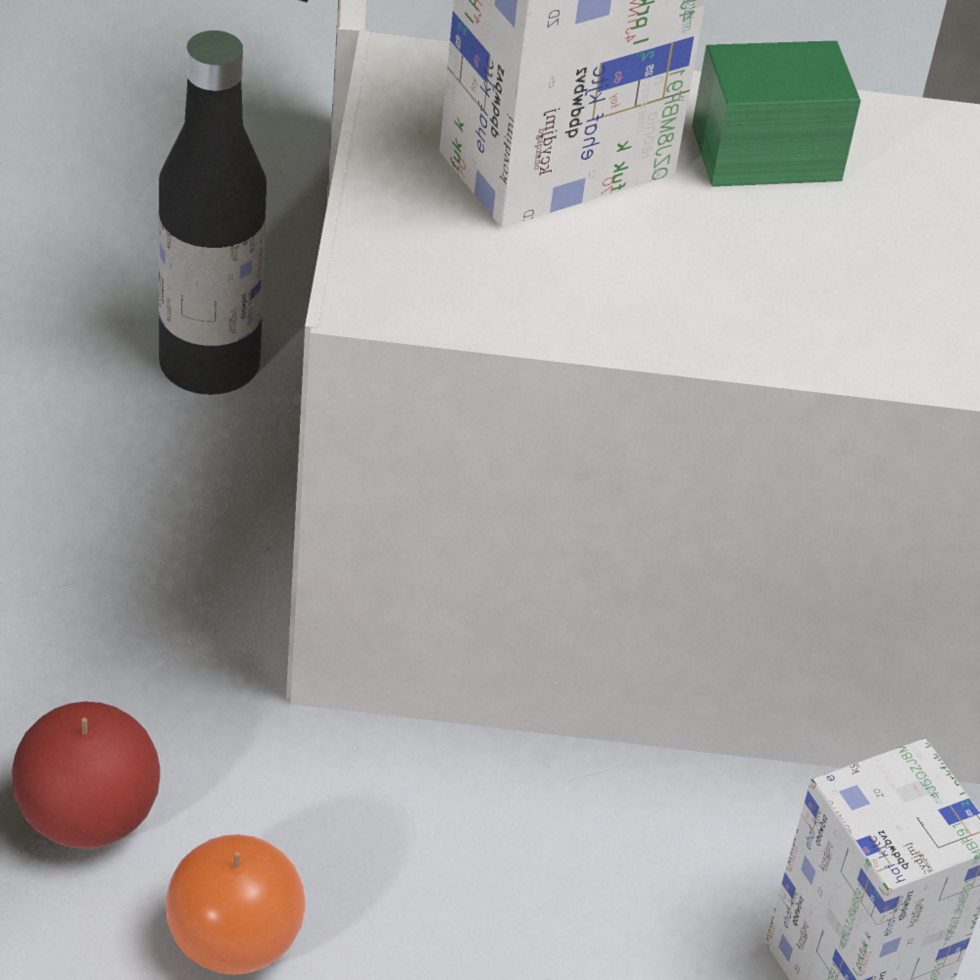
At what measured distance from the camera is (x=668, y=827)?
142.7cm

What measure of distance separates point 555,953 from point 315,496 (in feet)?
0.842

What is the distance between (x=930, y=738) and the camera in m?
1.440

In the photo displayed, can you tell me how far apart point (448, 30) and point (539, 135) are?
59.9 centimetres

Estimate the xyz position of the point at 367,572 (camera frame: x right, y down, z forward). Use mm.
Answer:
(-61, 41, 1381)

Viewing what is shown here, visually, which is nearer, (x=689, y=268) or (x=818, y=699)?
(x=689, y=268)

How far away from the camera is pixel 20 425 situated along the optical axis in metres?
1.584

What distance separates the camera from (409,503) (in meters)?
1.342

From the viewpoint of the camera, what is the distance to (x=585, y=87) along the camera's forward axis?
1.286m

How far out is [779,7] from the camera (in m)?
1.923

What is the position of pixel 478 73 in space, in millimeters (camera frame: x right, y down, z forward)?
(-5, -195, 1294)

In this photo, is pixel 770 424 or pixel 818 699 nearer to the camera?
pixel 770 424

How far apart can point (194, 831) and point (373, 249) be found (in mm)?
317

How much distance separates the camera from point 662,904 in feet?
4.573

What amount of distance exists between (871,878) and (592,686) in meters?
0.226

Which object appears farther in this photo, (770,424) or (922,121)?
(922,121)

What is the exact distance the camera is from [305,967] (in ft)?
4.428
